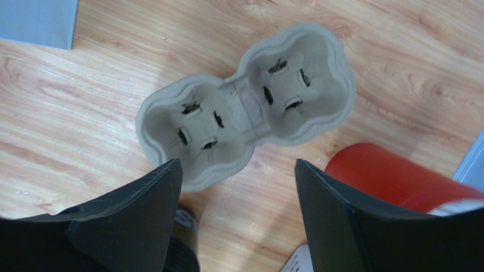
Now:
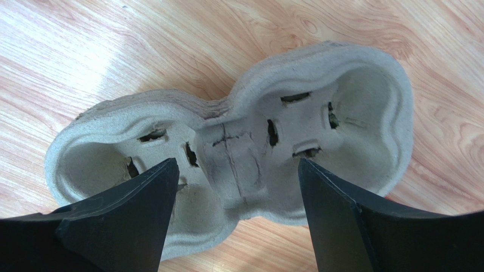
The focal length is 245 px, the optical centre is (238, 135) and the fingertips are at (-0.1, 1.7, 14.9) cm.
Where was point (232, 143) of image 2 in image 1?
[241, 91]
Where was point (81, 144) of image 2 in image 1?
[154, 107]
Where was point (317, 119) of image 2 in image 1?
[296, 81]
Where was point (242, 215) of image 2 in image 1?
[256, 141]
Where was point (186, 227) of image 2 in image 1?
[221, 161]
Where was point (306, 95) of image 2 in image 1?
[284, 65]
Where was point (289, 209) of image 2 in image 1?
[287, 135]
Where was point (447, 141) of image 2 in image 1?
[402, 89]
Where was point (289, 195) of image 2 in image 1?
[286, 128]
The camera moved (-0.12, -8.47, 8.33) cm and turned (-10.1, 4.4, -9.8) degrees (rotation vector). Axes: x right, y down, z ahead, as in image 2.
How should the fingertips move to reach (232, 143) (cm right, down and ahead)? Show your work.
In image 1: (241, 91)
Lens distortion: small
With the camera's turn undone = (241, 91) rotated by (10.1, -4.4, 9.8) degrees = (234, 44)
Disparity in y = 44 - 143 = -99 px
Pixels from centre = 44 - 135 = -91 px
Depth = (focal length * move down - pixels from centre * move ahead) / disparity = (245 * (-8.47) - (-91) * 8.33) / (-99) = (-2075.15 - (-758.03)) / (-99) = -1317.12 / (-99) = 13.3 cm
Right of the camera = (x - centre x) * depth / focal length = (232 - 238) * 13.3 / 245 = -0.3 cm
Down from the camera = (y - centre y) * depth / focal length = (143 - 135) * 13.3 / 245 = 0.4 cm
Offset = (right, down, depth) - fingertips = (-0.3, 0.4, 13.3) - (-0.1, 1.7, 14.9) = (-0.2, -1.3, -1.6) cm
Between the fingers? no
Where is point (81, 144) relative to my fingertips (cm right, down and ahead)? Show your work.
In image 1: (154, 107)
Lens distortion: small
With the camera's turn undone = (154, 107) rotated by (10.1, -4.4, 9.8) degrees = (139, 44)
Disparity in y = 44 - 144 = -100 px
Pixels from centre = 44 - 135 = -91 px
Depth = (focal length * move down - pixels from centre * move ahead) / disparity = (245 * (-8.47) - (-91) * 8.33) / (-100) = (-2075.15 - (-758.03)) / (-100) = -1317.12 / (-100) = 13.2 cm
Right of the camera = (x - centre x) * depth / focal length = (81 - 238) * 13.2 / 245 = -8.5 cm
Down from the camera = (y - centre y) * depth / focal length = (144 - 135) * 13.2 / 245 = 0.5 cm
Offset = (right, down, depth) - fingertips = (-8.5, 0.5, 13.2) - (-0.1, 1.7, 14.9) = (-8.4, -1.2, -1.7) cm
Between the fingers? no
